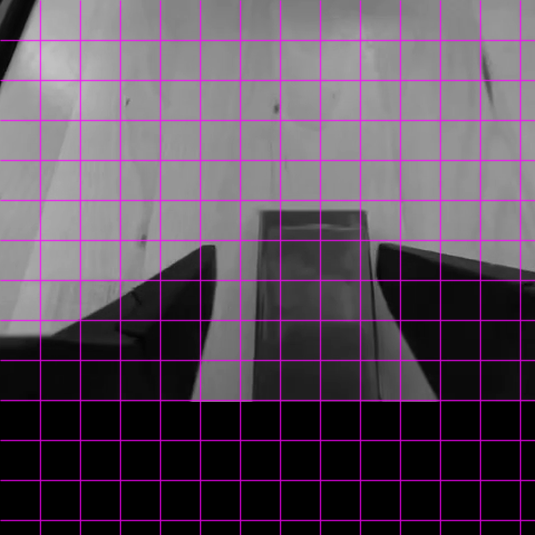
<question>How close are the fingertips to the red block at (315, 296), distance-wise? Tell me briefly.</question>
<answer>I'd put it at 0.4 in.</answer>
